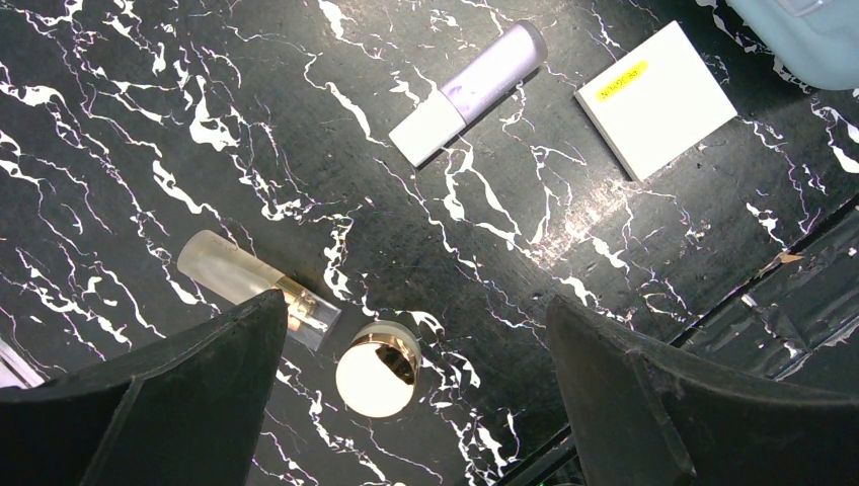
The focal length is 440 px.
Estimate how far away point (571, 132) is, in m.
0.310
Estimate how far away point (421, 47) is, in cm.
31.0
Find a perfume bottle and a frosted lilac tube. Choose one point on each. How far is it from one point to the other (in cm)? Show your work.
Perfume bottle: pixel (225, 268), depth ≈ 31.1 cm
Frosted lilac tube: pixel (514, 55), depth ≈ 28.1 cm
Difference in the image plane ≈ 24.3 cm
Depth difference = 31.1 − 28.1 = 3.0 cm
Distance = √(difference in the image plane² + depth difference²) = √(24.3² + 3.0²) = 24.5 cm
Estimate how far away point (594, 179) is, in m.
0.314
